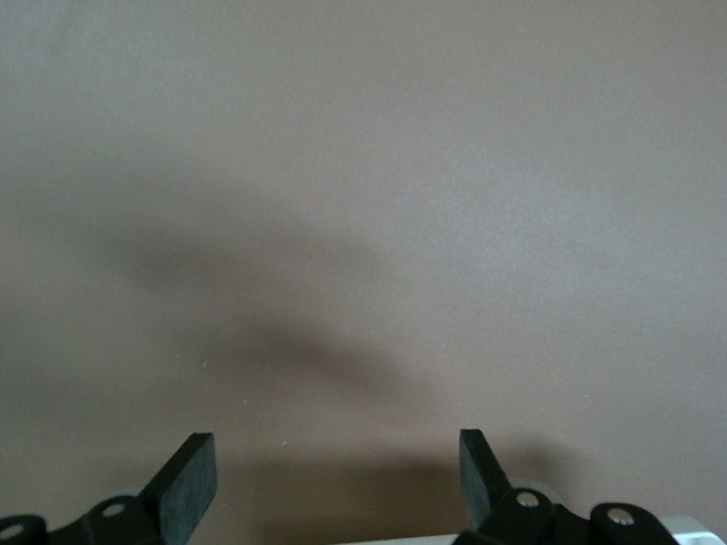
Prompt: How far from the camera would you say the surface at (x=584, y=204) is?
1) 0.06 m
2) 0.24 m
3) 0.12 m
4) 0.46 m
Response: 2

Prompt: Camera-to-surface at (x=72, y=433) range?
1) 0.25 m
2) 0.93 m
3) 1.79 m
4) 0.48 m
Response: 1

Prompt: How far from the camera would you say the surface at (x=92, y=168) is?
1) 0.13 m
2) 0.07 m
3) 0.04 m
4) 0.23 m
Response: 4

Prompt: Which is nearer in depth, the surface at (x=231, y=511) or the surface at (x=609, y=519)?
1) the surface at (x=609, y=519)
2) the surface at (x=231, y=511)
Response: 1

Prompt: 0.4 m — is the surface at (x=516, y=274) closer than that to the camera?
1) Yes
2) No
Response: 1

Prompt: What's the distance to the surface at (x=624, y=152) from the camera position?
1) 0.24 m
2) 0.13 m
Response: 1

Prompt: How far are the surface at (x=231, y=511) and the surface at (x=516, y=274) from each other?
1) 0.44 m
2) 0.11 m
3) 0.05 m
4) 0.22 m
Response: 4

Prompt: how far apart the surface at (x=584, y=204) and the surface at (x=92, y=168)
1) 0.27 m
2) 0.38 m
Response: 1

